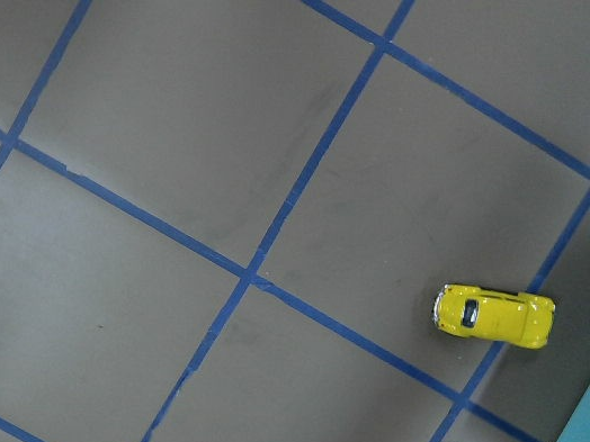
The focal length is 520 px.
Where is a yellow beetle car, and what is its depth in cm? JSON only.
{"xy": [468, 309], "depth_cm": 46.0}
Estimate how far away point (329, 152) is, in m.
0.473
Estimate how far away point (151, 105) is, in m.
0.467
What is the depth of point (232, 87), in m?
0.466
